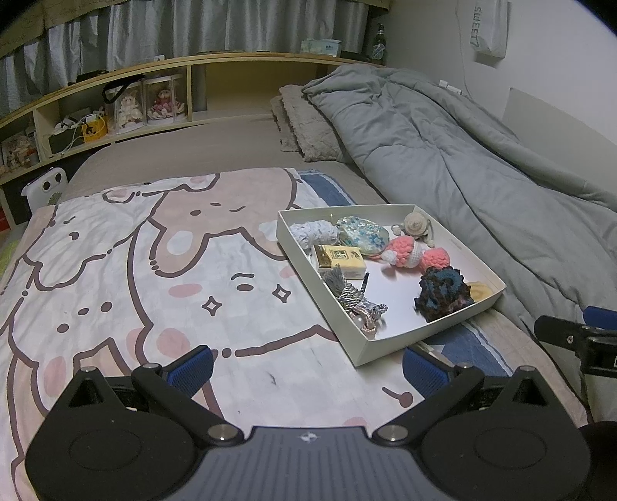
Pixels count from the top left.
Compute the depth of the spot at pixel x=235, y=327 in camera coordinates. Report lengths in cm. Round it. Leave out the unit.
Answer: 35
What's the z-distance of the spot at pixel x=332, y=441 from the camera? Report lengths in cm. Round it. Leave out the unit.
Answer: 6
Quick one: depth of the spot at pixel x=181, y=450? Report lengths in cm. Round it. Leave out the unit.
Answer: 5
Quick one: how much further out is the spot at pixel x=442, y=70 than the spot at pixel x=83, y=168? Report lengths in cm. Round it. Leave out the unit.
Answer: 22
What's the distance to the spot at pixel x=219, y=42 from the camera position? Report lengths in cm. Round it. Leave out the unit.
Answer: 96
